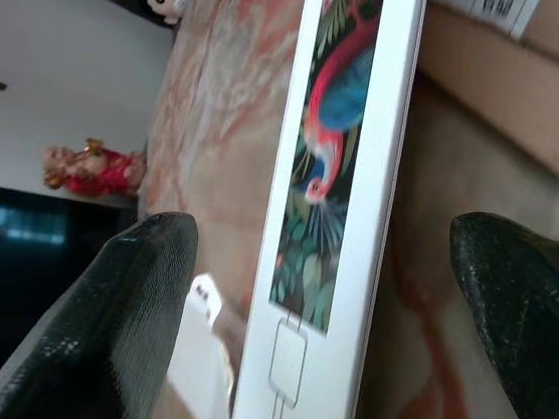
What is the distance between point (504, 43) and point (490, 89), measured point to point in millimetres? Number only.
13
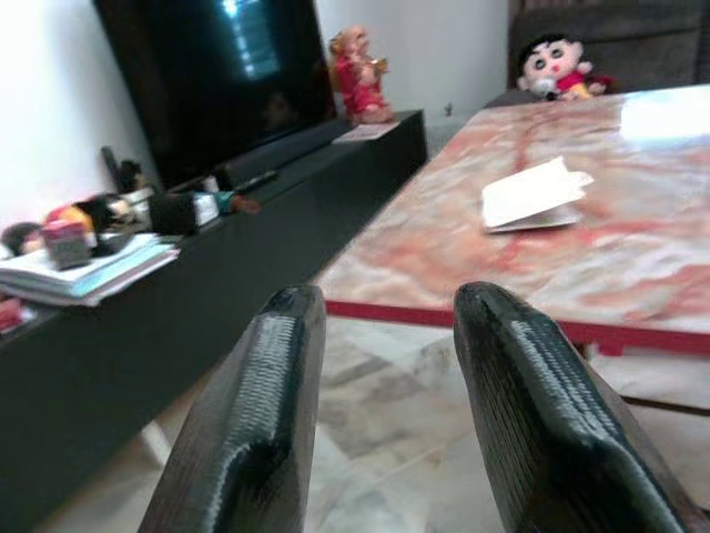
What is the distance between point (250, 358) and point (543, 249), measured point to point in millimetres? Number only.
392
